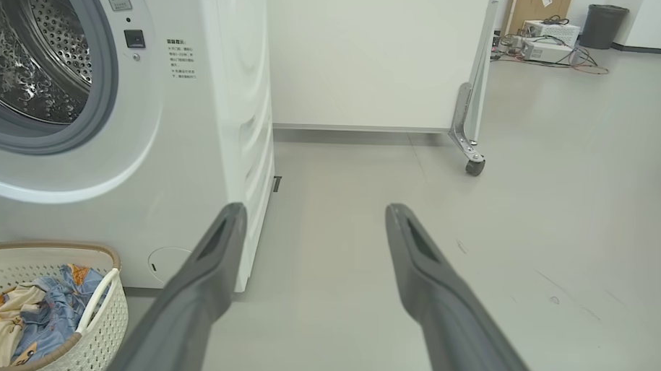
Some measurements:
**Depth reading at the spot at (x=446, y=73) (cm)? Leave out the unit.**
109.6

**What's the distance from my viewpoint to the spot at (x=292, y=186) (cm)? Leave out the unit.**
100.6

**Determine whether the spot at (x=524, y=1) or the spot at (x=656, y=79) is closer to the camera.**
spot at (x=656, y=79)

**Which has the larger distance to the camera, the spot at (x=636, y=35) or the spot at (x=494, y=266)?**
spot at (x=636, y=35)

